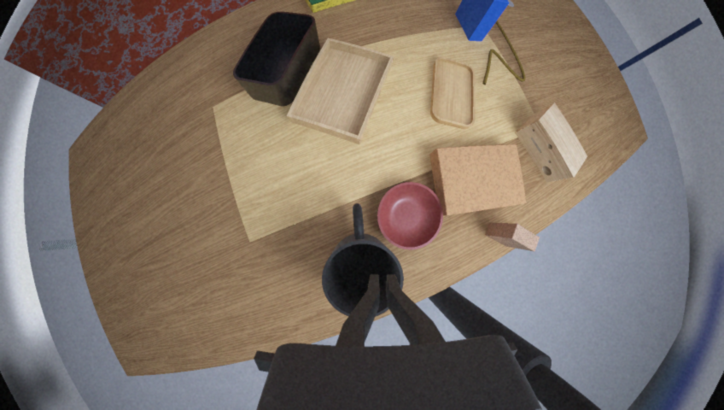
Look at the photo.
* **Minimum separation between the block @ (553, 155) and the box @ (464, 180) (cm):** 4
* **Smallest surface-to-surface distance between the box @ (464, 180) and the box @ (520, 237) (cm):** 2
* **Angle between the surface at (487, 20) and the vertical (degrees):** 0
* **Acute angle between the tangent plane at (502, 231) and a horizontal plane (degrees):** 90
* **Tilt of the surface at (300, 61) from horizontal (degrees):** 90
